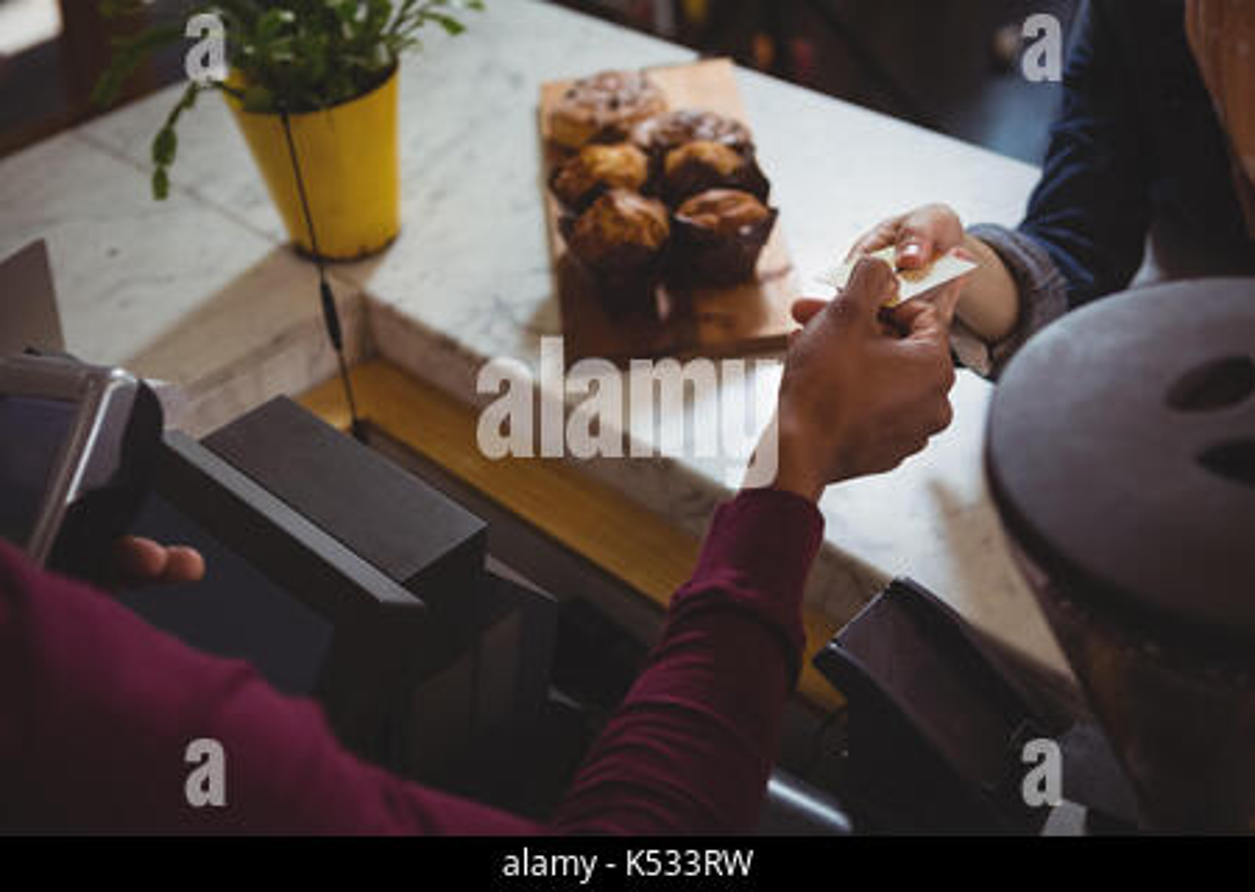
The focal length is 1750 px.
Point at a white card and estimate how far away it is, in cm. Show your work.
Location: (907, 277)
Edges: (821, 277), (974, 268)
Size in pixels = √((974 − 821)² + (277 − 268)²) = 153 px
Actual size ≈ 8.3 cm
Distance from the camera = focal length × actual size ÷ size in pixels = 1750 × 8.3 ÷ 153 = 94.9 cm
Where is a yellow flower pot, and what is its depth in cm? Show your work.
Location: (333, 171)
Edges: (230, 96), (386, 246)
Size in pixels = √((386 − 230)² + (246 − 96)²) = 216 px
Actual size ≈ 14.7 cm
Distance from the camera = focal length × actual size ÷ size in pixels = 1750 × 14.7 ÷ 216 = 119.1 cm
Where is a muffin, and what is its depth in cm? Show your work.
Location: (690, 132)
Edges: (631, 135), (748, 132)
Size in pixels = √((748 − 631)² + (135 − 132)²) = 117 px
Actual size ≈ 8.2 cm
Distance from the camera = focal length × actual size ÷ size in pixels = 1750 × 8.2 ÷ 117 = 122.6 cm
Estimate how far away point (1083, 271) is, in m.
1.101
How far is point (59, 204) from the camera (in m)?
1.331
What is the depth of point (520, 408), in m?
1.163
